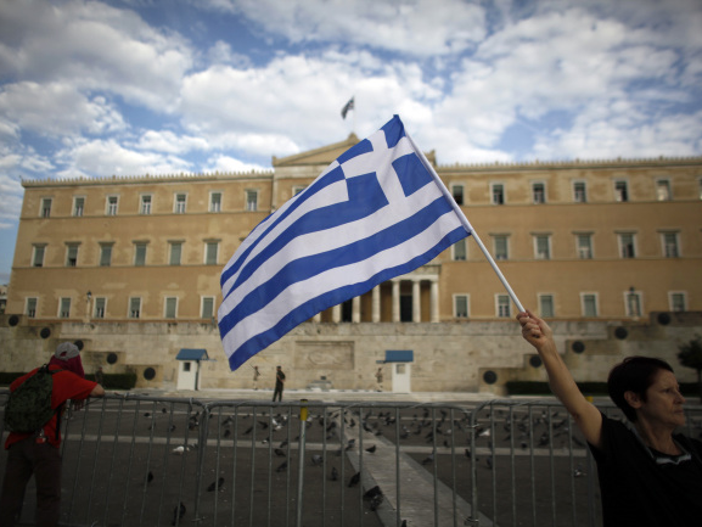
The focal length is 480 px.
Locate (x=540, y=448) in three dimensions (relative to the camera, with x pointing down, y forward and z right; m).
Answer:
(3.37, 8.63, 3.45)

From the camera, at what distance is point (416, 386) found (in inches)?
886

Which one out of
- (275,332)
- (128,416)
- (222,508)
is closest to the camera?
(275,332)

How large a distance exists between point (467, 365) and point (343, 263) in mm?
20569

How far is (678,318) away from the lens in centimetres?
2110

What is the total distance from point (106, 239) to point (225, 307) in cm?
3866

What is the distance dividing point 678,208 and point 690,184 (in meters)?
1.96

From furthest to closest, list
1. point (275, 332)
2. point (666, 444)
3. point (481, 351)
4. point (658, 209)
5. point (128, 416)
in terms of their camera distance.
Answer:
point (658, 209) → point (481, 351) → point (128, 416) → point (275, 332) → point (666, 444)

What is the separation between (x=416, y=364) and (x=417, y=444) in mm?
14457

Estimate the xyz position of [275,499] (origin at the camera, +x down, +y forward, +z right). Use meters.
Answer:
(2.53, 5.15, -0.81)

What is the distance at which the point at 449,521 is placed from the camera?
4.40 meters

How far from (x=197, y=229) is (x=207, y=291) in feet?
16.6

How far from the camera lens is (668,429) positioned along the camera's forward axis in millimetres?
1922

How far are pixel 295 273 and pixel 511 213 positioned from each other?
33202mm

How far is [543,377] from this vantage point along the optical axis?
67.1ft

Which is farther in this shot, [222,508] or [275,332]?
[222,508]

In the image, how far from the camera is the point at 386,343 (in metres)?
23.4

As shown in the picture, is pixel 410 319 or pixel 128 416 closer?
pixel 128 416

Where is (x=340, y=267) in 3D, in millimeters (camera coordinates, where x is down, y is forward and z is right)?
(26, 3395, -77)

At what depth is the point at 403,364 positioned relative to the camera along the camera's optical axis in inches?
875

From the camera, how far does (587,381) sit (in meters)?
20.3

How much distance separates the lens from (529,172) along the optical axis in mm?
34444

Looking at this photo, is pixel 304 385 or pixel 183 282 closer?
pixel 304 385
